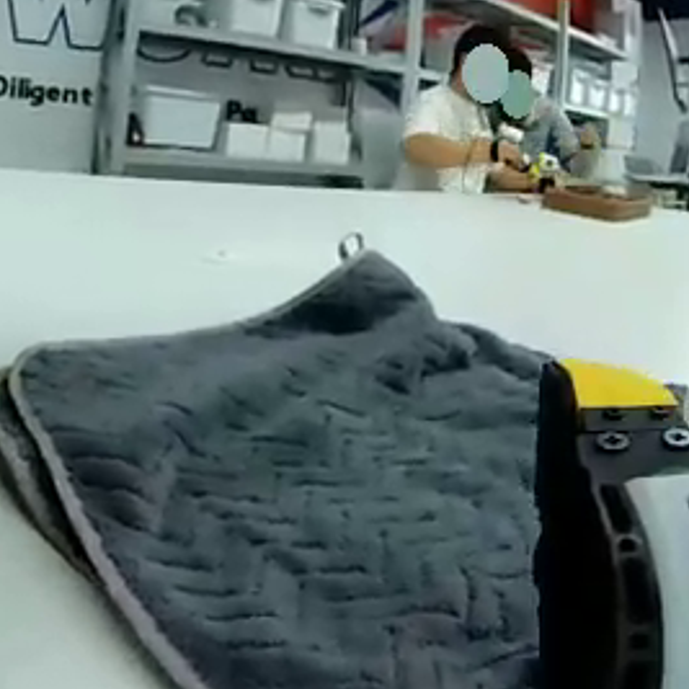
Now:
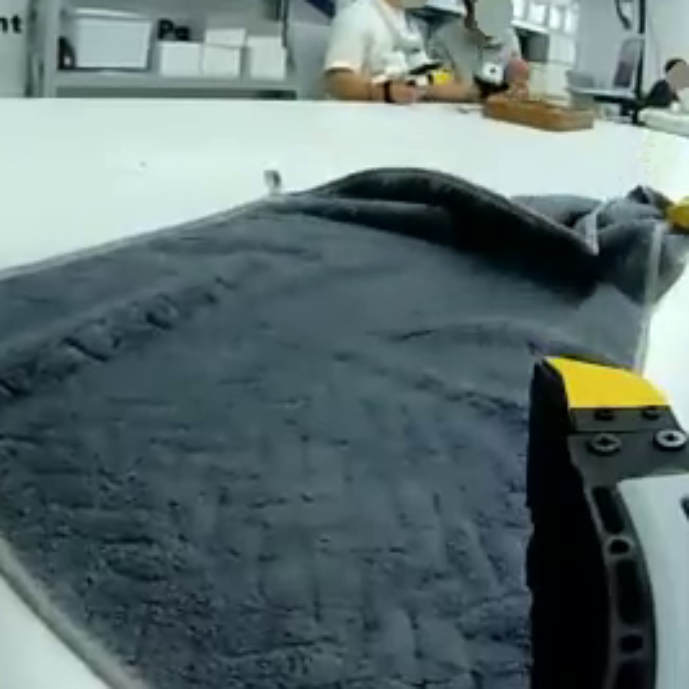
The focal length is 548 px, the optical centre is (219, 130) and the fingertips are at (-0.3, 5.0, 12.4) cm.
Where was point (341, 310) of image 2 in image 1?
[404, 393]
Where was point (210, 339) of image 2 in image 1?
[284, 412]
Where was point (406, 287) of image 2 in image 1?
[463, 375]
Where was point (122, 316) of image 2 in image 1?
[208, 391]
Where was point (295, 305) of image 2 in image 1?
[363, 387]
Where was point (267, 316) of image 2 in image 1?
[338, 395]
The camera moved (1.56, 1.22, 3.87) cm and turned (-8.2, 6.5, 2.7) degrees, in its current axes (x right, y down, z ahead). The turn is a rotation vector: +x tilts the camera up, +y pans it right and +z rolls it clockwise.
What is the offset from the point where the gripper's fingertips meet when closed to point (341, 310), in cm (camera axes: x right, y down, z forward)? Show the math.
Match in image 1: (404, 393)
Lens distortion: too large to triangulate
Estimated depth ≈ 29.0 cm
Right of the camera ≈ 6.9 cm
Down from the camera ≈ 10.1 cm
From the fingertips = (right, down, depth) - fingertips = (6.9, 10.1, 29.0) - (-0.3, 5.0, 12.4) = (7.2, 5.1, 16.6) cm
Between the fingers? no
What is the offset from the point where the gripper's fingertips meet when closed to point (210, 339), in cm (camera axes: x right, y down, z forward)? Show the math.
Match in image 1: (284, 412)
Lens distortion: too large to triangulate
Estimated depth ≈ 25.3 cm
Right of the camera ≈ -0.4 cm
Down from the camera ≈ 10.1 cm
From the fingertips = (right, down, depth) - fingertips = (-0.4, 10.1, 25.3) - (-0.3, 5.0, 12.4) = (-0.1, 5.1, 12.9) cm
Between the fingers? no
